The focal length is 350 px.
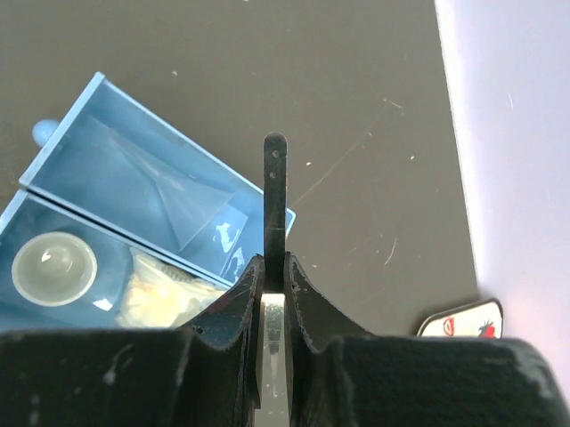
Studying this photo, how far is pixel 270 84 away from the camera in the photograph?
0.35 m

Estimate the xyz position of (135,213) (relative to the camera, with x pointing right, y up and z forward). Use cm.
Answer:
(-11.8, 0.2, 27.6)

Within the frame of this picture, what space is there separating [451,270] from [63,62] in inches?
22.21

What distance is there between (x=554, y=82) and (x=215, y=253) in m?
0.49

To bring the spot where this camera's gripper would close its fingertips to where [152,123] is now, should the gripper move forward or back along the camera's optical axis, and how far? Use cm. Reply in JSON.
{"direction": "forward", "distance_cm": 7.4}

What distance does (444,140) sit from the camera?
1.744 feet

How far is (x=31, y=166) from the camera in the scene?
175 mm

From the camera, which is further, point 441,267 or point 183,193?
point 441,267

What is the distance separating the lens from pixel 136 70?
275 millimetres

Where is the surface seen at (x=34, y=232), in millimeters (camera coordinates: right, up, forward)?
(-173, -11, 238)

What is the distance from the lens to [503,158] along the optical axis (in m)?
0.53

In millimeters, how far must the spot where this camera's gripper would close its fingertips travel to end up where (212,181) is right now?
148

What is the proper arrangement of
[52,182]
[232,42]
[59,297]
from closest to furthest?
[59,297]
[52,182]
[232,42]

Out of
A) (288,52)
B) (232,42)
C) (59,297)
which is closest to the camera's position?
(59,297)

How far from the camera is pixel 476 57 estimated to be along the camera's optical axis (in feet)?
1.68

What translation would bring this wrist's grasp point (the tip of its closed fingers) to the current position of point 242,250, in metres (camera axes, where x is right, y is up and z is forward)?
(-0.037, -0.012, 0.184)

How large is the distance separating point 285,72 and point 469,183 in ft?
1.27

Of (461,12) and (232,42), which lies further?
(461,12)

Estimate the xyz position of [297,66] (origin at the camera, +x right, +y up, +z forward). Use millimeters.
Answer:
(13, 158, 365)

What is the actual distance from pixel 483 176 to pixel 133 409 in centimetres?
63.7

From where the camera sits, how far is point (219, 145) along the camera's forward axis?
0.32 metres

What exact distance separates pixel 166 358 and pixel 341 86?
41.1cm

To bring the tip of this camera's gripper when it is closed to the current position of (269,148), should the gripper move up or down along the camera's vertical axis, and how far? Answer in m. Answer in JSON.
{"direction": "up", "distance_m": 0.046}

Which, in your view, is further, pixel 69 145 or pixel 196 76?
pixel 196 76

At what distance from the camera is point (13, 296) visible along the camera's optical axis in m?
0.23

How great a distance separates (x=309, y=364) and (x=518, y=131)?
57.8cm

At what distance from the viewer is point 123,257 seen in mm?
276
